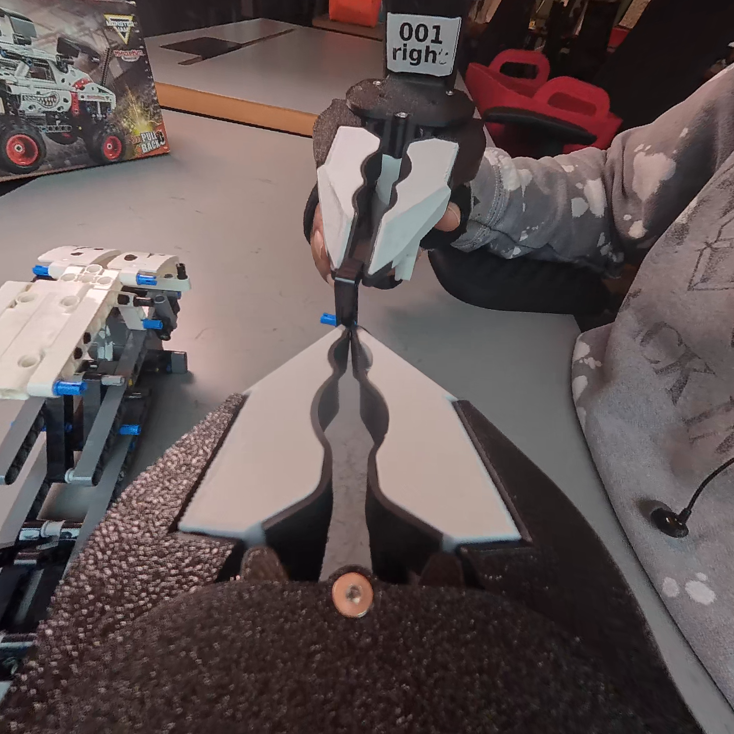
Prompt: I'd like the distance from the camera to pixel (219, 699).
1) 4.1 centimeters 2) 26.7 centimeters 3) 7.7 centimeters 4) 14.3 centimeters
Response: 1

Prompt: I'd like the distance from the camera to pixel (36, 197).
1) 138.1 centimeters 2) 68.9 centimeters 3) 17.2 centimeters 4) 34.4 centimeters
Response: 4

Prompt: I'd like the distance from the camera to pixel (686, 690).
1) 16.6 centimeters 2) 25.3 centimeters 3) 10.9 centimeters 4) 38.5 centimeters
Response: 1

Prompt: I'd like the distance from the camera to pixel (406, 249).
1) 50.1 centimeters 2) 27.8 centimeters 3) 15.4 centimeters
Response: 3

Prompt: I'd like the distance from the camera to pixel (43, 294).
1) 3.1 centimeters 2) 8.5 centimeters 3) 5.1 centimeters 4) 14.2 centimeters
Response: 4

Prompt: I'd like the distance from the camera to pixel (630, 275).
1) 38.9 centimeters 2) 19.9 centimeters
Response: 1

Prompt: At what distance from the camera does pixel (516, 136) appear?
1) 83.4 centimeters 2) 176.2 centimeters
Response: 1

